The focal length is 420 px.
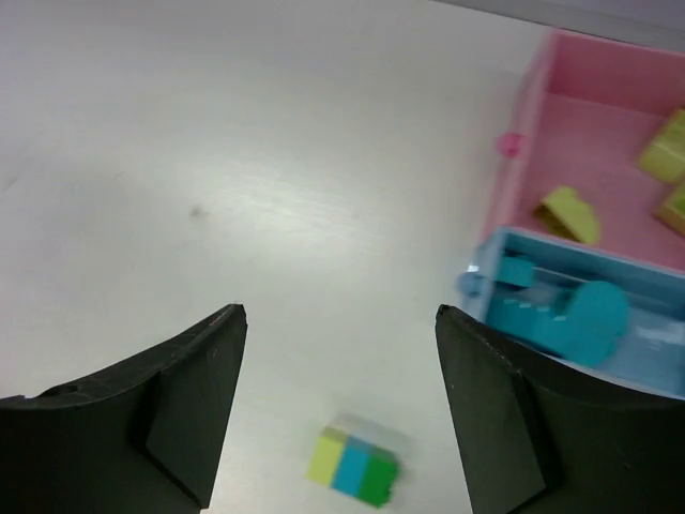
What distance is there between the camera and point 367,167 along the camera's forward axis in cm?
36.2

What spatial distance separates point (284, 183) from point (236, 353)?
0.810ft

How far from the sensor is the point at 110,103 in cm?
40.1

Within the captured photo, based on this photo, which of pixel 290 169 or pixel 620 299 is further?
pixel 290 169

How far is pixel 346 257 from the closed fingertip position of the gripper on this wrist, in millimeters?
203

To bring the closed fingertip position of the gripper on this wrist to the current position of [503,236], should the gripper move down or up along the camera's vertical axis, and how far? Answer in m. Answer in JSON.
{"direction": "up", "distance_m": 0.033}

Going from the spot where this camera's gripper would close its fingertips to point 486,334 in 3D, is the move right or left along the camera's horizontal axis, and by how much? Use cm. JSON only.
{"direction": "right", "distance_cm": 3.8}

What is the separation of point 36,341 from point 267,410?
21.7cm

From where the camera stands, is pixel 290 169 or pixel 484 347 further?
pixel 290 169

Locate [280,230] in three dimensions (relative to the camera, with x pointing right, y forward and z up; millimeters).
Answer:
(-49, 361, 21)

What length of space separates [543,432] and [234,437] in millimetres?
314

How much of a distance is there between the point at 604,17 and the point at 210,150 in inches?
14.70

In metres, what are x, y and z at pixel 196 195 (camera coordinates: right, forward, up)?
(-0.127, 0.375, 0.053)

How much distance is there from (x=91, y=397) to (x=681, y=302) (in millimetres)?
367

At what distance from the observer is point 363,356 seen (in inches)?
13.24

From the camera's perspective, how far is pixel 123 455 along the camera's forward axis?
0.230ft

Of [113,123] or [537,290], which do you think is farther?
[113,123]

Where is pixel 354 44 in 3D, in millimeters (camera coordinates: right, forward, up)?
(15, 384, 193)

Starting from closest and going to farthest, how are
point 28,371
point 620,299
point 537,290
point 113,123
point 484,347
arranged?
point 484,347, point 620,299, point 537,290, point 28,371, point 113,123

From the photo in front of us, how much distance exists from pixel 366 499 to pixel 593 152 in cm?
32.0

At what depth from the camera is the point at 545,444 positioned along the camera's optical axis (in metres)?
0.069

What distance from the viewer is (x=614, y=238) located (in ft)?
1.072

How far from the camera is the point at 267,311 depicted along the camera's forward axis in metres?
0.351

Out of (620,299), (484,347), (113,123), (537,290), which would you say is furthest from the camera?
(113,123)

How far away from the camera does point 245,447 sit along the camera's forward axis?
334 millimetres

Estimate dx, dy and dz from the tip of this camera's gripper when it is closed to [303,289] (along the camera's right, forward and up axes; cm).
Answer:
(-2.9, 20.1, -0.8)

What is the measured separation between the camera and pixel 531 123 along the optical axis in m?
0.278
